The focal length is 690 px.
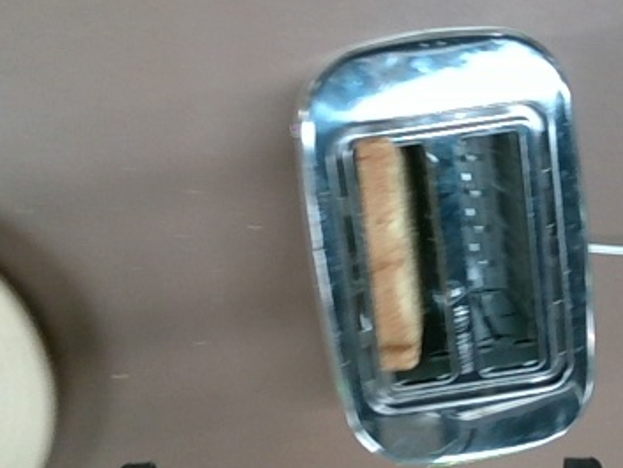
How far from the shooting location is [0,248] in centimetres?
58.8

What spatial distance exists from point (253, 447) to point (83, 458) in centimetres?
14.6

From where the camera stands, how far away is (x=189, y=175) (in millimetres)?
561

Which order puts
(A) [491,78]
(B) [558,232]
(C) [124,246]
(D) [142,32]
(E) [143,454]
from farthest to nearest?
1. (E) [143,454]
2. (C) [124,246]
3. (D) [142,32]
4. (B) [558,232]
5. (A) [491,78]

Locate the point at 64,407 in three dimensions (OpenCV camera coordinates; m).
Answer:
(-0.207, 0.147, 0.615)

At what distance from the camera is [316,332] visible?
0.581 m

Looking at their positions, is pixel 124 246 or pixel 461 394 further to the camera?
pixel 124 246

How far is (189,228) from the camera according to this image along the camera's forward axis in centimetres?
57.0

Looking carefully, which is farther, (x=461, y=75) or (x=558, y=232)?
(x=558, y=232)

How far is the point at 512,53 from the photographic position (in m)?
0.350

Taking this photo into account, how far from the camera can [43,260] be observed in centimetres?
58.7

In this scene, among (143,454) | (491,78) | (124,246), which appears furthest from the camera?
(143,454)

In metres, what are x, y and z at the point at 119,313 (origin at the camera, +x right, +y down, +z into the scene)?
(-0.156, 0.065, 0.591)

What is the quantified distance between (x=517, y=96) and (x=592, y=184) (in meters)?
0.222

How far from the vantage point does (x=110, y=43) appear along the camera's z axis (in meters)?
0.544

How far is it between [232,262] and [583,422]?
337 millimetres

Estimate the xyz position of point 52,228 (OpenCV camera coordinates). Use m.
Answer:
(-0.205, -0.005, 0.580)

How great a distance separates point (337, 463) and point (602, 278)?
11.06 inches

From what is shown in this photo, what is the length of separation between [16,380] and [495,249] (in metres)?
0.401

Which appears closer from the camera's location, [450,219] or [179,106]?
[450,219]

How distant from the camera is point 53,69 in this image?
552mm

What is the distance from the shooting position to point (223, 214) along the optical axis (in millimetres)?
565

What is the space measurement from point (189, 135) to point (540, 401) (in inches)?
13.09
